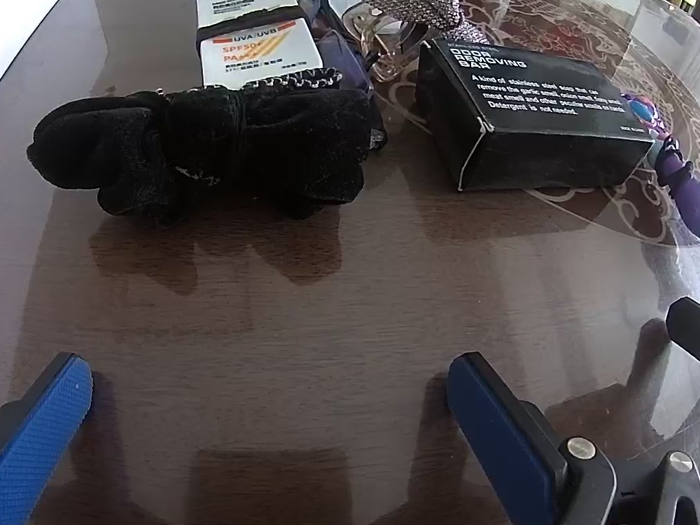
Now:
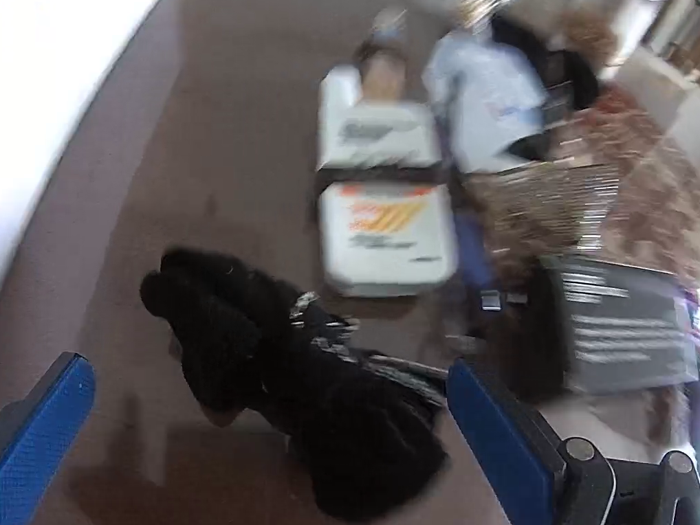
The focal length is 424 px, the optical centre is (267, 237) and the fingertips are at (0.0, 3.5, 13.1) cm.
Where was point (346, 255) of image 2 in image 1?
[222, 76]
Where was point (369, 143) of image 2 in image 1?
[238, 8]
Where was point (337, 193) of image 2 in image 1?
[211, 43]
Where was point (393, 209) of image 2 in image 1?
[263, 42]
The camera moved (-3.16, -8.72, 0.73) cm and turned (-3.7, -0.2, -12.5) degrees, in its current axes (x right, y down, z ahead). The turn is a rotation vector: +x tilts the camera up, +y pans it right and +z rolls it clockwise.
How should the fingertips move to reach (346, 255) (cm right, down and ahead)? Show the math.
In image 1: (222, 76)
Lens distortion: small
Corrected for the turn = (222, 76) rotated by (3.7, 0.2, 12.5) degrees = (262, 38)
Shift in y = 38 - 255 = -217 px
Pixels from centre = 38 - 237 = -199 px
Depth = (focal length · move down - pixels from centre · move ahead) / shift = (424 · (-8.72) - (-199) · 0.73) / (-217) = (-3697.28 - (-145.27)) / (-217) = -3552.01 / (-217) = 16.4 cm
Right of the camera = (x - centre x) · depth / focal length = (346 - 267) · 16.4 / 424 = 3.1 cm
Down from the camera = (y - centre y) · depth / focal length = (255 - 237) · 16.4 / 424 = 0.7 cm
Offset = (right, down, depth) - fingertips = (3.1, 0.7, 16.4) - (0.0, 3.5, 13.1) = (3.1, -2.8, 3.3) cm
Would closing now pinch that exact spot? no
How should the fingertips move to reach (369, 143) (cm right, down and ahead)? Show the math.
In image 1: (238, 8)
Lens distortion: too large to triangulate
Estimated depth ≈ 17.8 cm
Right of the camera ≈ 4.5 cm
Down from the camera ≈ -4.1 cm
Offset = (right, down, depth) - fingertips = (4.5, -4.1, 17.8) - (0.0, 3.5, 13.1) = (4.5, -7.6, 4.7) cm
Would closing now pinch that exact spot? no
